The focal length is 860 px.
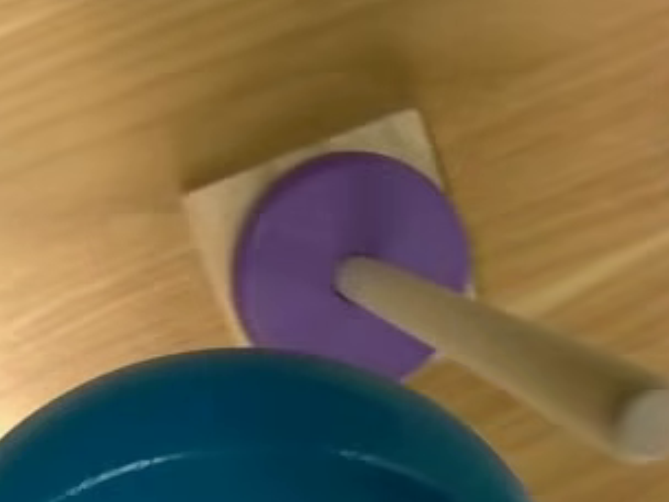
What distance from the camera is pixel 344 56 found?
0.30 meters

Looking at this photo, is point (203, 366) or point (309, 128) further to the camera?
point (309, 128)

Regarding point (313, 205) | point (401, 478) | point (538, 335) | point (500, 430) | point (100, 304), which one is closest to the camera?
point (401, 478)

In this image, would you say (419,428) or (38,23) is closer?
(419,428)

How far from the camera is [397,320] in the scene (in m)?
0.22

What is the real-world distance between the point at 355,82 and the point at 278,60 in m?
0.03

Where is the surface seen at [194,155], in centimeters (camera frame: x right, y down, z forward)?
(-4.8, -3.2, 29.3)

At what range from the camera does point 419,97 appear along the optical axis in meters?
0.31

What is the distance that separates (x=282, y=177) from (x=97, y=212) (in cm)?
6.7

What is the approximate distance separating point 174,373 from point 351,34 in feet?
0.79

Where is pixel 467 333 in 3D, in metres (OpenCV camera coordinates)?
(0.027, 0.018, 0.185)

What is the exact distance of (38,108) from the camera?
0.907 ft

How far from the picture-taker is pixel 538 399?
0.510 feet

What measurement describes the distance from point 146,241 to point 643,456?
0.20m

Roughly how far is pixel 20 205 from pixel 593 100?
207mm

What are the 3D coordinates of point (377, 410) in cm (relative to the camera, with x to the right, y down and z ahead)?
(0.4, 1.4, 7.6)

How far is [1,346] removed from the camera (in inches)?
11.10

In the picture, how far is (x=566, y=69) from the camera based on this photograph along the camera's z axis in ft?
1.07

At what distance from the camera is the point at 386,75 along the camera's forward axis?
12.11 inches

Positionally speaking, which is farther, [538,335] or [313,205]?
[313,205]

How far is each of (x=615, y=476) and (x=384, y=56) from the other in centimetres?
19.0

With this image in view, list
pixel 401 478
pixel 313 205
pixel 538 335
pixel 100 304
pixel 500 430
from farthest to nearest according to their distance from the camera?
pixel 500 430, pixel 100 304, pixel 313 205, pixel 538 335, pixel 401 478

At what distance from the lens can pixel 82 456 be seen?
0.07 m
